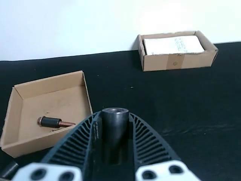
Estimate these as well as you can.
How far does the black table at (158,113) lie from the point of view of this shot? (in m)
Around 0.357m.

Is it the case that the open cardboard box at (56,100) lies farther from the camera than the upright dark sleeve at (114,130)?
Yes.

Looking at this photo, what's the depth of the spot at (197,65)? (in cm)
Around 46.6cm.

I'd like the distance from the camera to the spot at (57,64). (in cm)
Around 50.6cm.

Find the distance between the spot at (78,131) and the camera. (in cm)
Around 10.5cm.

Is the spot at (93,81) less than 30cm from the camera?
No.

